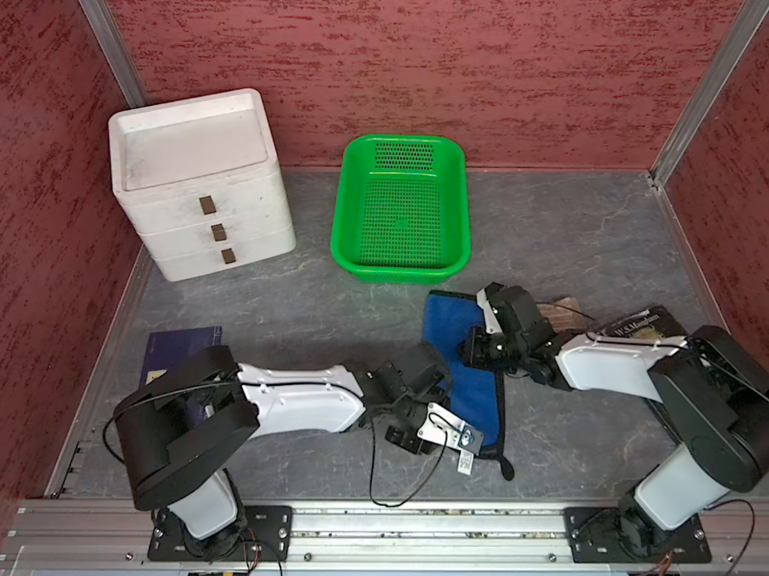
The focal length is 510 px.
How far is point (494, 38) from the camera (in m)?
0.991
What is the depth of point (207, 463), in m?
0.448
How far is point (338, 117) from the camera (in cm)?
115.0
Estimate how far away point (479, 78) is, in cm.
106.5
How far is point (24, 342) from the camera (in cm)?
78.3
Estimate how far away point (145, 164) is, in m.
0.912
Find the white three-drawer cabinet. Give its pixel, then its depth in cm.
(200, 177), 88.0 cm
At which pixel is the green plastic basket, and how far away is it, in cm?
(401, 205), 115.2 cm
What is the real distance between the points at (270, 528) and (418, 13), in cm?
89.2
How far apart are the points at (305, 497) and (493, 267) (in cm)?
54.7
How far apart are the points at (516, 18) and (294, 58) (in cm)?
43.8
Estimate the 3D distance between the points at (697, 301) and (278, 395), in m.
0.886
